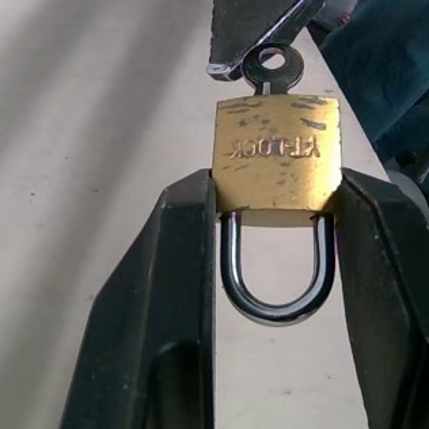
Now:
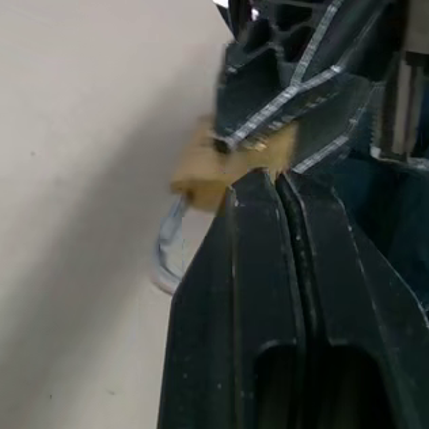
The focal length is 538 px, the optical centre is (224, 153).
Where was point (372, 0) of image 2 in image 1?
out of view
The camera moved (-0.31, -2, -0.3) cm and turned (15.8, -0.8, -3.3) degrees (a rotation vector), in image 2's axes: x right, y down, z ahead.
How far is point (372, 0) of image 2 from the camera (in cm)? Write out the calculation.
Match in image 1: out of view, so can't triangulate
Estimated depth ~ 13.2 cm
